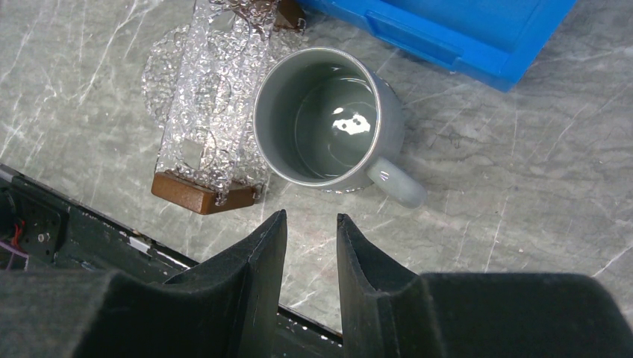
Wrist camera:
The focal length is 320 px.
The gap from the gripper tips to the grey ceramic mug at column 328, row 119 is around 16.1 cm.
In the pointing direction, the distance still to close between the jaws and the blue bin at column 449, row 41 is 12.5 cm.
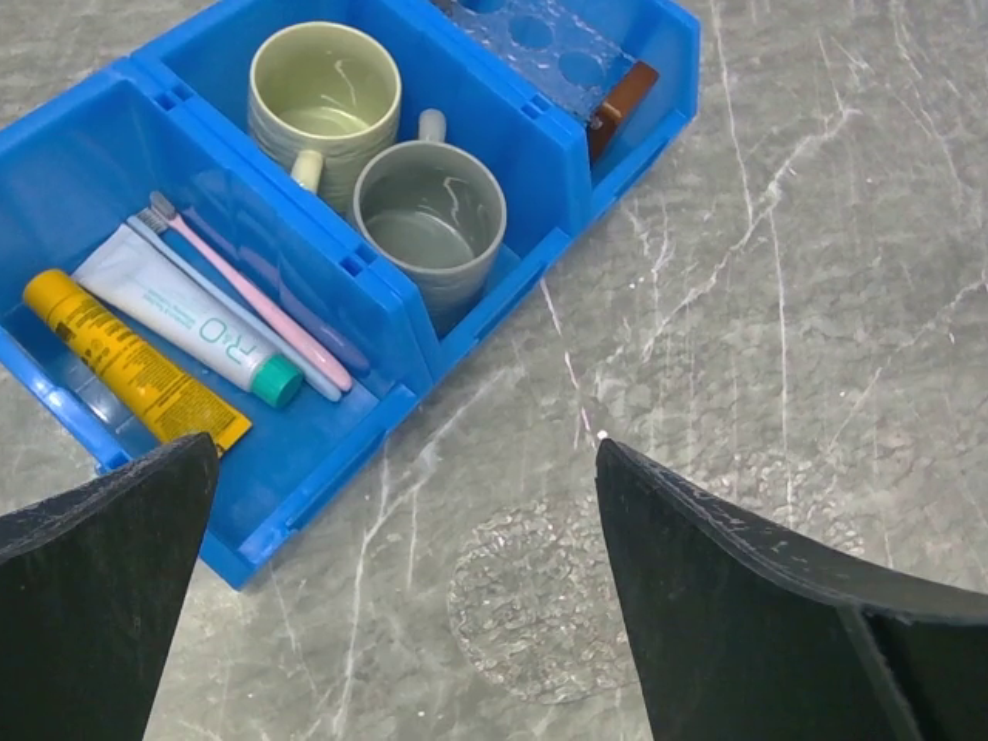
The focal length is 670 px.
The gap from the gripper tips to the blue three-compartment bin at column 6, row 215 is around 31.5 cm.
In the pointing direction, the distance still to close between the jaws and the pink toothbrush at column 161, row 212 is 27.7 cm.
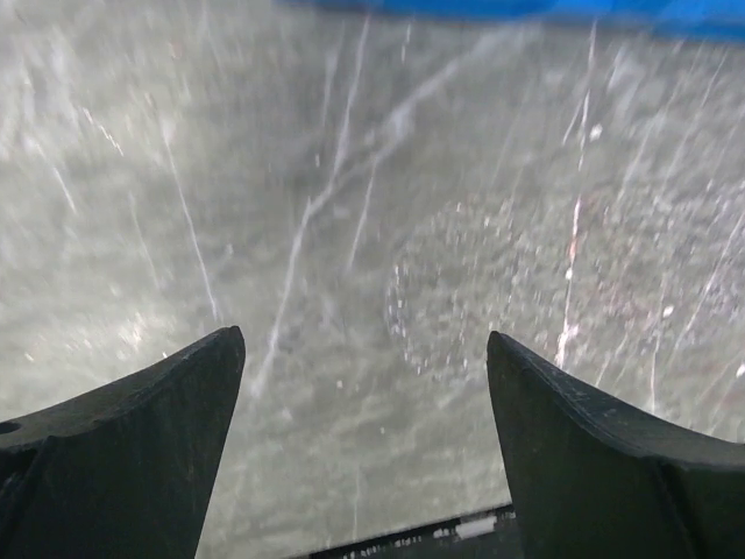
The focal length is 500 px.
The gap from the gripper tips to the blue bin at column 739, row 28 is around 25.9 cm.
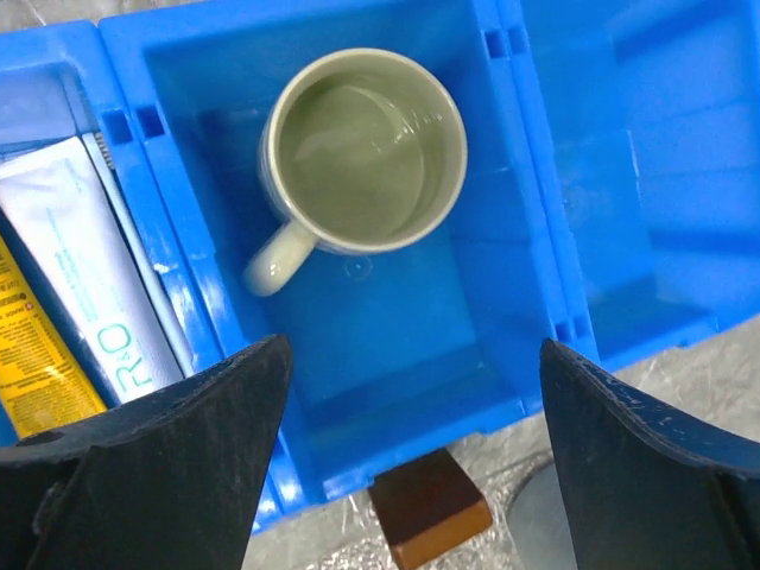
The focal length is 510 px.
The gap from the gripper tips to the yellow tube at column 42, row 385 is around 23.2 cm.
